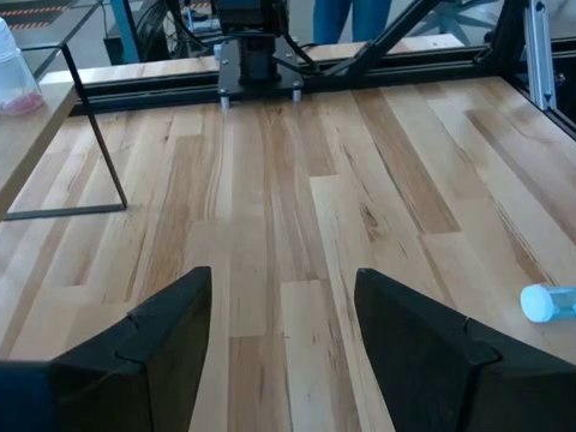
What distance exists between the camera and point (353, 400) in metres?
0.27

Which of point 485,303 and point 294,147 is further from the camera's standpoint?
point 294,147

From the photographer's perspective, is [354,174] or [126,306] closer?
[126,306]

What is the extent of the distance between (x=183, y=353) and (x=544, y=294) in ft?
1.01

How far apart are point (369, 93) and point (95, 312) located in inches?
18.33

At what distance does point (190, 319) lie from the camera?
0.07 meters

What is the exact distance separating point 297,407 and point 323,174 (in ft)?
0.84

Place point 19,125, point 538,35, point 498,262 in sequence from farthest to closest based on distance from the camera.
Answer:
point 538,35
point 498,262
point 19,125

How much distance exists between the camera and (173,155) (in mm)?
484

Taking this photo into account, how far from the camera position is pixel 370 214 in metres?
0.40

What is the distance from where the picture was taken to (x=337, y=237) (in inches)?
14.79

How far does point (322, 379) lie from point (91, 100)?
21.02 inches

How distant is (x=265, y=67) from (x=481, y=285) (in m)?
0.40

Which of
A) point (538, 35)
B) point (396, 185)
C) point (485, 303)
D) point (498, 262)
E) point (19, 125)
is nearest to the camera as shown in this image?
point (19, 125)

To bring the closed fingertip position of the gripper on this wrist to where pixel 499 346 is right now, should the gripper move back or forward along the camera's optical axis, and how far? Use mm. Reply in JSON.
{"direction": "back", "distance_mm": 42}

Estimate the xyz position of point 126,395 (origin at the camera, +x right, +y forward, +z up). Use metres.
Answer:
(-0.020, 0.046, -0.022)

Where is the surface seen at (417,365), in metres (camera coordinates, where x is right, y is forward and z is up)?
(0.025, 0.078, -0.029)

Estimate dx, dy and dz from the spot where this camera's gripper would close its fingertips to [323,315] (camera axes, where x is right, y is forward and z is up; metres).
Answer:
(0.027, 0.204, -0.059)

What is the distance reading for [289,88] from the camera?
1.844ft

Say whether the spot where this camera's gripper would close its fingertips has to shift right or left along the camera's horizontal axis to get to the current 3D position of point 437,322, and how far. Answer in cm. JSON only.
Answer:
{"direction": "right", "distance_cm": 2.7}

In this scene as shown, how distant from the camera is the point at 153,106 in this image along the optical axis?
576 mm

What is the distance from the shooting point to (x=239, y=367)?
28.3cm

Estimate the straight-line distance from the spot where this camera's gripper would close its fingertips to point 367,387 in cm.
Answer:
19.8

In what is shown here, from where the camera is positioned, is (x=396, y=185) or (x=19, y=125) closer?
(x=19, y=125)

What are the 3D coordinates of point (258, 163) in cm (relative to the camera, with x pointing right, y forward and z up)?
(-3.6, 46.5, 6.2)

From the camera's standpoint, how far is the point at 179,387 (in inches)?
2.79
